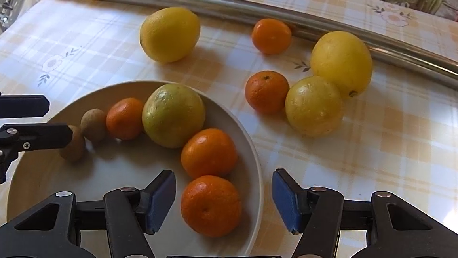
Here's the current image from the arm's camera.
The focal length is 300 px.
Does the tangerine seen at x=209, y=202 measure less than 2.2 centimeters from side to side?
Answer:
No
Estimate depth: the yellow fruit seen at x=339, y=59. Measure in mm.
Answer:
222 millimeters, roughly.
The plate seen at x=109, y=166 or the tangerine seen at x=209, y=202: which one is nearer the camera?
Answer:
The nearer one is the tangerine.
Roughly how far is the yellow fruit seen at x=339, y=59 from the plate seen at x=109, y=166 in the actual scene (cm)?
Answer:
Close to 20.5 centimeters.
